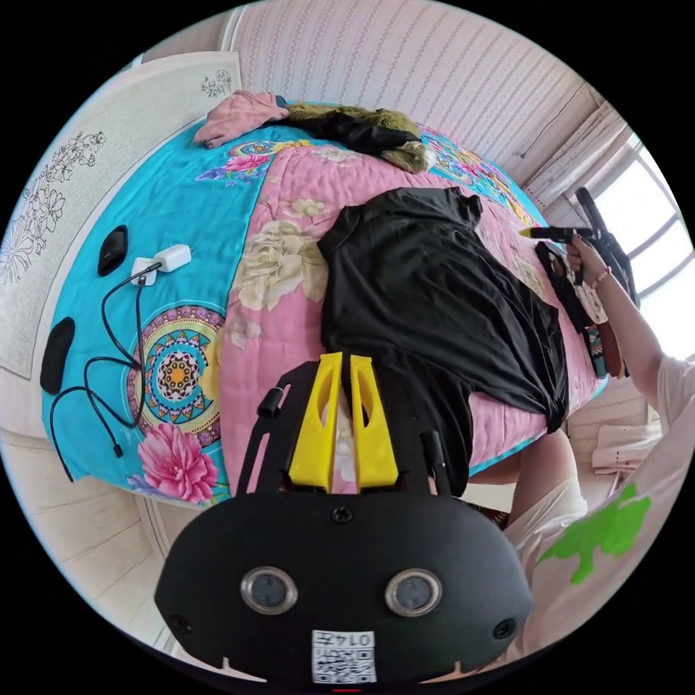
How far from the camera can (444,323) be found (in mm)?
310

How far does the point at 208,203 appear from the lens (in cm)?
29.4

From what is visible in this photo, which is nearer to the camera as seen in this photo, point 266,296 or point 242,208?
point 266,296

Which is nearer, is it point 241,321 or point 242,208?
point 241,321

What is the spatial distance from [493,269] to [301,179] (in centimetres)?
52.3

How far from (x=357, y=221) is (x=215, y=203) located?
306mm

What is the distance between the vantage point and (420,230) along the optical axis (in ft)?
1.225

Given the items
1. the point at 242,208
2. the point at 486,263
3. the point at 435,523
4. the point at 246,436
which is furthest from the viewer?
the point at 486,263

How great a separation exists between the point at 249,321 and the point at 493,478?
3.125 ft

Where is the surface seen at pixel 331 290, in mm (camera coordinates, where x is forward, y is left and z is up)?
(272, 27, 87)

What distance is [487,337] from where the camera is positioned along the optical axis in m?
0.331

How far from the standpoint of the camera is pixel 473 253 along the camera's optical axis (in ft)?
1.338

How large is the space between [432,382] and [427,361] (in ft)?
0.100

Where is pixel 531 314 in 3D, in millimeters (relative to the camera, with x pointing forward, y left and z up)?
(419, -497, 108)

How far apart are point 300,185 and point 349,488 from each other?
0.568m

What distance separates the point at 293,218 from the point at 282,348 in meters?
0.261

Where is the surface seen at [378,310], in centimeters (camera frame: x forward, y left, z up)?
(27.9, -3.8, 6.0)

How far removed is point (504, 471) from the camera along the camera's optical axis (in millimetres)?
549

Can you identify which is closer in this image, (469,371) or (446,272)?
(469,371)

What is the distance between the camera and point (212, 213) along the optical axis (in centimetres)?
29.0

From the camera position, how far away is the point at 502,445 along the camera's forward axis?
31.0cm

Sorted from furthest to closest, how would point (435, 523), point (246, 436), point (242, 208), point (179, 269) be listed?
point (242, 208) → point (179, 269) → point (246, 436) → point (435, 523)

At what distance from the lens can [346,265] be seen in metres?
0.291
